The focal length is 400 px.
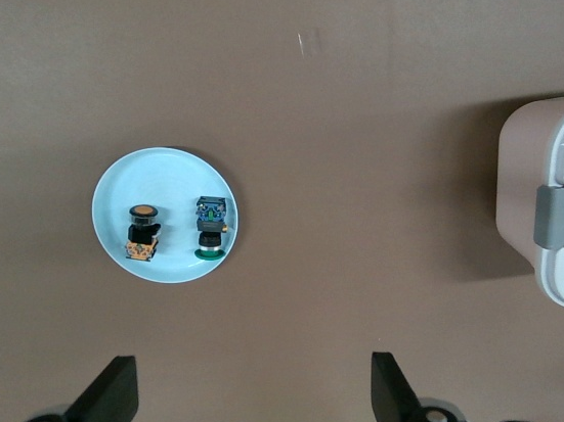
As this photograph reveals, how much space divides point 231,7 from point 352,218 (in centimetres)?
29.8

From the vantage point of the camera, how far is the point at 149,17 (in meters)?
0.449

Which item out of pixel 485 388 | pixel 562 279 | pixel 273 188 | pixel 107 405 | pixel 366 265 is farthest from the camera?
pixel 485 388

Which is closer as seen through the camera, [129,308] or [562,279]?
[562,279]

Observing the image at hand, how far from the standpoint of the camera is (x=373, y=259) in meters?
0.556

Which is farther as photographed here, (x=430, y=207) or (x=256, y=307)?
(x=256, y=307)

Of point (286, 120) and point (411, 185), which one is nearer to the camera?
point (286, 120)

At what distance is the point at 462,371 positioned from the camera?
0.624m

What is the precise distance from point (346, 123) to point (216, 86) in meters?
0.165

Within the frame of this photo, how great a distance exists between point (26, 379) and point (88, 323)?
14.5 centimetres

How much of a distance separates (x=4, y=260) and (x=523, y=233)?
0.657 metres

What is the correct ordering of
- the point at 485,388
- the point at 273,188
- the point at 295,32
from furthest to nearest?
1. the point at 485,388
2. the point at 273,188
3. the point at 295,32

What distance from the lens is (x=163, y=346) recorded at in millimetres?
587

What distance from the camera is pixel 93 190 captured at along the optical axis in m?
0.510

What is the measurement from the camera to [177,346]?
588 mm

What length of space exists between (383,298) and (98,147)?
0.438 m

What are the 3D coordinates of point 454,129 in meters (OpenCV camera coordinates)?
(0.220, -0.104, 0.504)

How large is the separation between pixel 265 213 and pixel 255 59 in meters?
0.192

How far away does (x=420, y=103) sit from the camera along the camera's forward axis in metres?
0.492

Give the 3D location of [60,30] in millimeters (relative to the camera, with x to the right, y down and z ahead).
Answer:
(-252, -207, 448)

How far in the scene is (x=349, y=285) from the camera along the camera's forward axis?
1.863 feet

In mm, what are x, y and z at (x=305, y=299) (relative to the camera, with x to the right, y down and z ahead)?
(34, 129, 572)

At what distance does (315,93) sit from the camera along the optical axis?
1.583 feet
